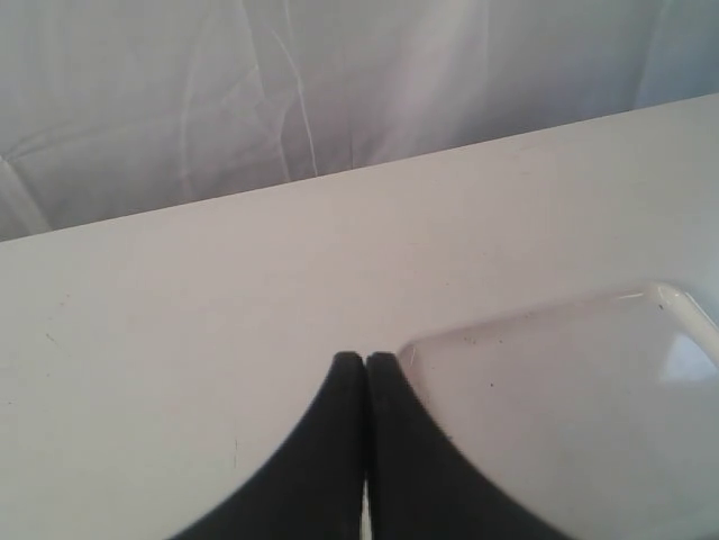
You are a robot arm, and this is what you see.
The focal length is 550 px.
distance camera to the spot at [275, 406]:
41.6 cm.
the spot at [136, 320] depth:
49.3 cm.
the spot at [525, 195] camera depth:
60.3 cm.
dist the spot at [275, 406] to the spot at [525, 195]:
35.4 cm.
sensor-to-spot at [16, 97] distance:
55.2 cm.
depth at the spot at [475, 416]:
40.1 cm.
